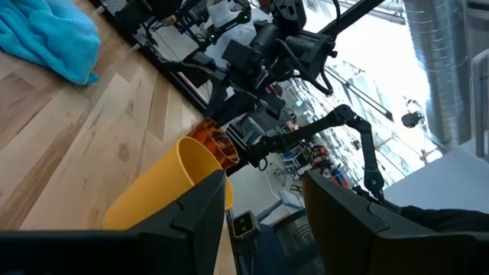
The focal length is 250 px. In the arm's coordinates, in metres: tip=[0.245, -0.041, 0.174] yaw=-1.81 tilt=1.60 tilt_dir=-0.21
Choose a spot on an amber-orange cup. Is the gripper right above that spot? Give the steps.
Amber-orange cup: pixel (153, 198)
Going straight down, the gripper lands: below the image
Gap right in the image ≈ -0.002 m
Gap up in the image ≈ 0.102 m
Image right, in the arm's axes = (cos(yaw), sin(yaw)) = (cos(-1.81), sin(-1.81)) = (-0.237, -0.972)
Image up, in the arm's axes = (-sin(yaw), cos(yaw)) = (0.972, -0.237)
Move = gap right × image right + gap up × image up = -0.002 × (-0.237, -0.972) + 0.102 × (0.972, -0.237) = (0.100, -0.022) m
New position = tip + move = (0.245, -0.041) + (0.100, -0.022) = (0.345, -0.063) m
Distance to move = √(0.100² + (-0.022)²) = 0.102 m
Lined up (within 0.02 m)? 0.102 ≥ 0.02, so no
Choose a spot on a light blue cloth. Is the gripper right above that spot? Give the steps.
Light blue cloth: pixel (46, 37)
Going straight down, the gripper lands: below the image
Gap right in the image ≈ -0.225 m
Gap up in the image ≈ 0.239 m
Image right, in the arm's axes = (cos(yaw), sin(yaw)) = (cos(-1.81), sin(-1.81)) = (-0.237, -0.972)
Image up, in the arm's axes = (-sin(yaw), cos(yaw)) = (0.972, -0.237)
Move = gap right × image right + gap up × image up = -0.225 × (-0.237, -0.972) + 0.239 × (0.972, -0.237) = (0.286, 0.162) m
New position = tip + move = (0.245, -0.041) + (0.286, 0.162) = (0.531, 0.121) m
Distance to move = √(0.286² + 0.162²) = 0.329 m
Lined up (within 0.02 m)? 0.329 ≥ 0.02, so no
